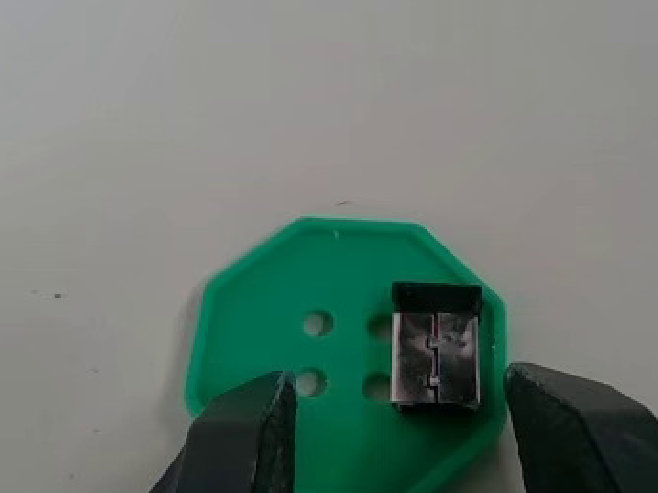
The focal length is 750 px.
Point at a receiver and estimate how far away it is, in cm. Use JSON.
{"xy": [435, 348], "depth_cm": 10.9}
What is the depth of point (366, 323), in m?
0.12
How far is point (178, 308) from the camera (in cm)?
12.7
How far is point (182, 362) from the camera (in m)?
0.12
